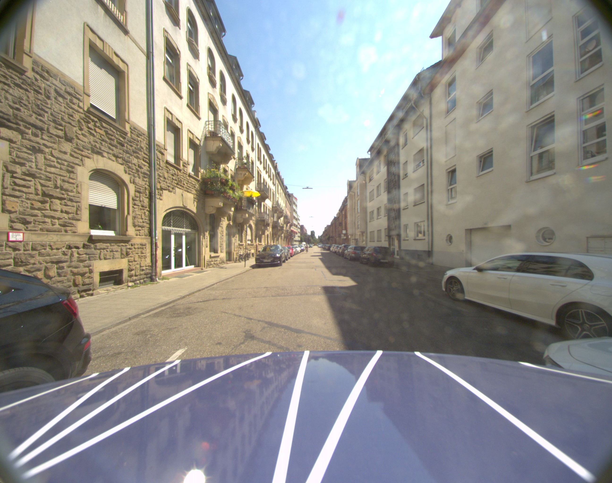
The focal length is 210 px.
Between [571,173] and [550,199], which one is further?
[550,199]

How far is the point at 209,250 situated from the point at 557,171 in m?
16.9

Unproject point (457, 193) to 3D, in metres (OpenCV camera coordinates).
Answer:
(8.75, -2.92, 12.47)

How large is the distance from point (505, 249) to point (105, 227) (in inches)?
669

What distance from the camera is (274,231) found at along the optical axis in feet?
121

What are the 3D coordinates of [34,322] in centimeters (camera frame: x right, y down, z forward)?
(-222, 63, 175)

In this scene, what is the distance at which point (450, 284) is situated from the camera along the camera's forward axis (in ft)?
19.7

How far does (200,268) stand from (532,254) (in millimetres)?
15675

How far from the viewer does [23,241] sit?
476 cm

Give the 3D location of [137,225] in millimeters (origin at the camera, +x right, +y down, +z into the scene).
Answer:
(-6277, -665, 7951)

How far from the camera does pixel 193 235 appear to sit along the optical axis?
494 inches

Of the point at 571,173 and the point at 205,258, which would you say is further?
the point at 205,258

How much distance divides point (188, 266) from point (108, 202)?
6321 millimetres

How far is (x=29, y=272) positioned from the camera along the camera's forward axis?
4864 millimetres

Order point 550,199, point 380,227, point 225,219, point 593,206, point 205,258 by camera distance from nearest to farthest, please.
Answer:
point 593,206 < point 550,199 < point 205,258 < point 225,219 < point 380,227

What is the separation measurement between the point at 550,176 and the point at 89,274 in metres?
15.4

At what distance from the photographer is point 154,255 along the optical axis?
8.69 m

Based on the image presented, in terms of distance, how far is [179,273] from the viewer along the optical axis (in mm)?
10890

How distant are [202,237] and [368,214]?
2411cm

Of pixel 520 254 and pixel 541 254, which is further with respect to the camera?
pixel 520 254

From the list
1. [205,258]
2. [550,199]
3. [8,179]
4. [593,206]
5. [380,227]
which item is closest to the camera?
[8,179]

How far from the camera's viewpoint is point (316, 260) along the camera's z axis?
21.4 meters

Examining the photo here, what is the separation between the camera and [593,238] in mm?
6506
